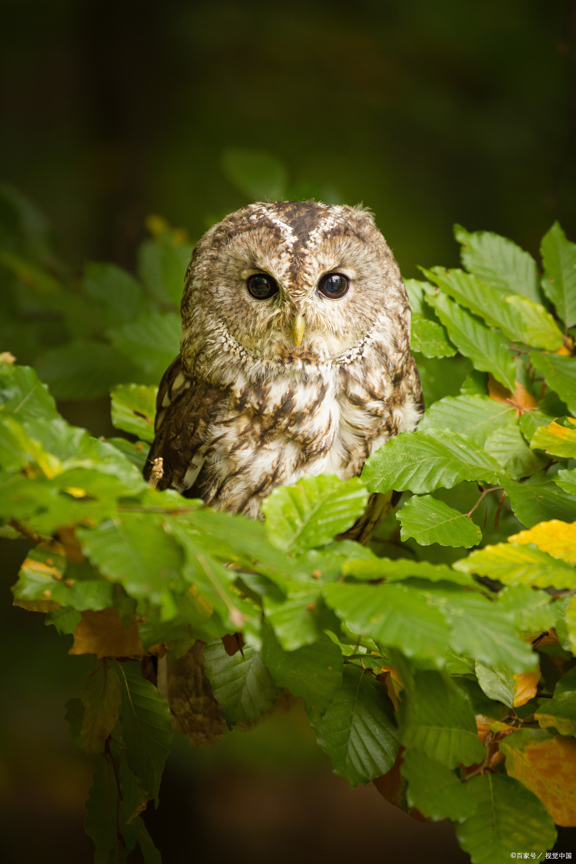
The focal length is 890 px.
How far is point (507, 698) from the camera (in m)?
0.404
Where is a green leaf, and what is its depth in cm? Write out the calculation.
Location: (500, 309)
Edge pixels: (424, 271), (562, 343)
Span in pixels = sqrt((562 - 424)^2 + (343 - 271)^2) = 156 px
Physical span ≈ 9.2 cm
Distance = focal length * physical span / span in pixels = 890 * 9.2 / 156 = 52.5 cm
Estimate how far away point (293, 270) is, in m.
0.484
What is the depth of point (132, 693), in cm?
41.8
